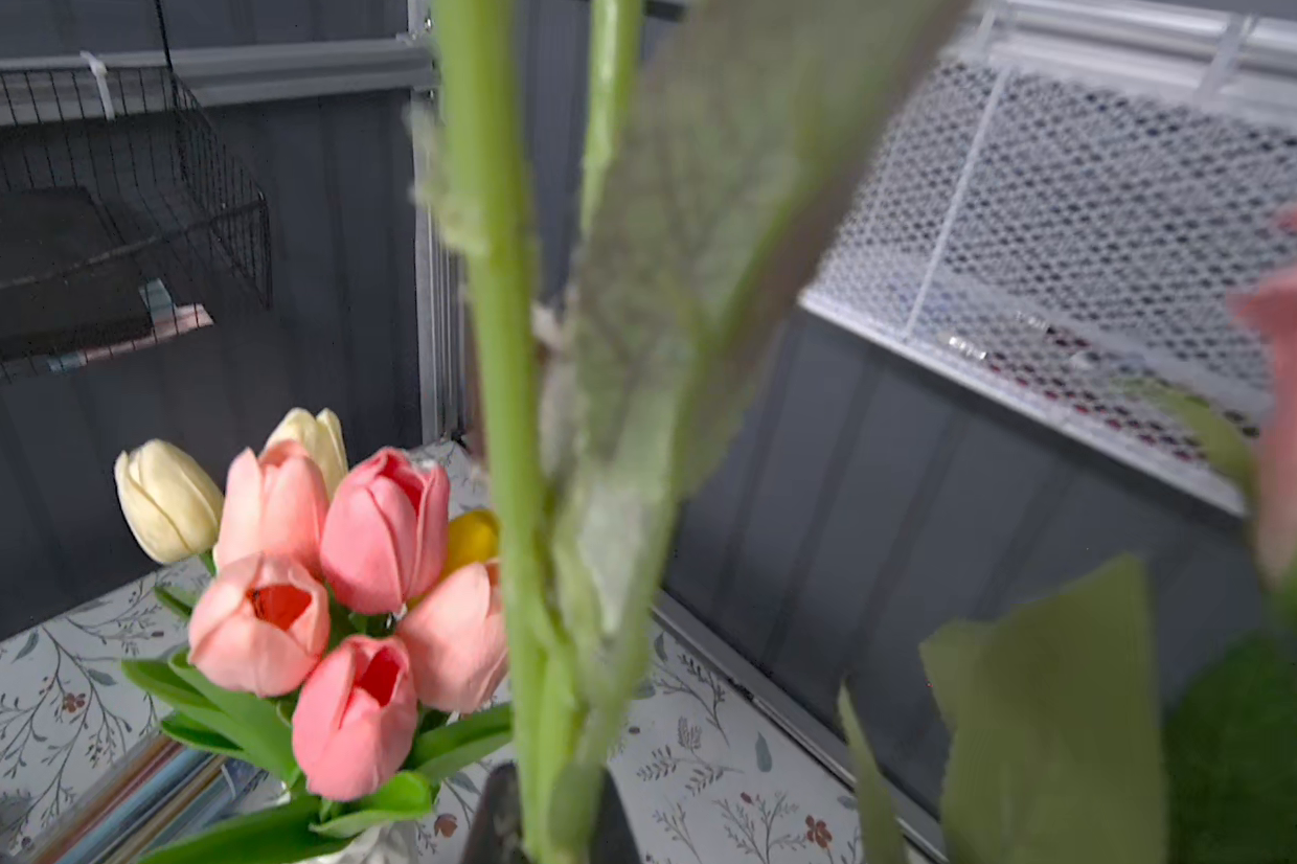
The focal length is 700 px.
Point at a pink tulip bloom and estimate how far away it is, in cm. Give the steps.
Pixel: (356, 704)
Edges: (292, 718), (417, 718)
Span in the image = 417 − 292 = 125 px
True span ≈ 3.2 cm
Distance = focal length × true span / span in the image = 700 × 3.2 / 125 = 17.9 cm
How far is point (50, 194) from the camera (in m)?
0.467
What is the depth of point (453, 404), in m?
0.780
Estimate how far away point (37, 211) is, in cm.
45.0
